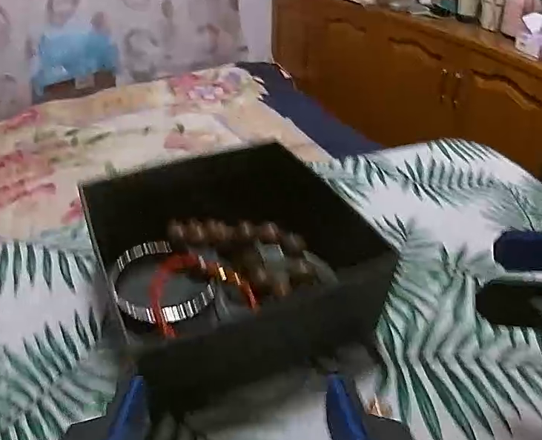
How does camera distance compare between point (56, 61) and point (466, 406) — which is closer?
point (466, 406)

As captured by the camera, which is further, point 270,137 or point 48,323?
point 270,137

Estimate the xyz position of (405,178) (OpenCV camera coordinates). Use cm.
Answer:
(11.4, -3.6, 37.7)

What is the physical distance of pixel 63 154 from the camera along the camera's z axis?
1.016 metres

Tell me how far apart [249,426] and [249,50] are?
88.87 inches

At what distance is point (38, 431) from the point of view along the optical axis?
17.7cm

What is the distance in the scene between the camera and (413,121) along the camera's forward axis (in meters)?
1.577

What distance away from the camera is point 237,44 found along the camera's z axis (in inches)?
83.54

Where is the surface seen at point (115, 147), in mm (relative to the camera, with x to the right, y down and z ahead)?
(-368, -178, 1040)

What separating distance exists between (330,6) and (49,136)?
128.1 cm

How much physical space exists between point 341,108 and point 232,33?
25.88 inches

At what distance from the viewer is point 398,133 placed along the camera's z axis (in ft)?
5.471

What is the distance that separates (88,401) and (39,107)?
1.258 metres

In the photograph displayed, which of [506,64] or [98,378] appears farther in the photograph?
[506,64]

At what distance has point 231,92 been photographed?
1.349 m

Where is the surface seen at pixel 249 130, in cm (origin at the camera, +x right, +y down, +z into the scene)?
(-5.2, -22.8, 114.1)

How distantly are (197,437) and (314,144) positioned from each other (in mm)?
948

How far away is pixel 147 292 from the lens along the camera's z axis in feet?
0.793

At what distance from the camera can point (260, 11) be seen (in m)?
2.139

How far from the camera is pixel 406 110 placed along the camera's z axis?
5.209 ft

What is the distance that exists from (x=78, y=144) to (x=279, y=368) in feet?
3.300

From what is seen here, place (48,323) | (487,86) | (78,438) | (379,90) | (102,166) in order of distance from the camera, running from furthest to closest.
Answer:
(379,90)
(487,86)
(102,166)
(48,323)
(78,438)

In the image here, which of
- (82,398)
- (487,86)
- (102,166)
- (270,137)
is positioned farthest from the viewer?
(487,86)
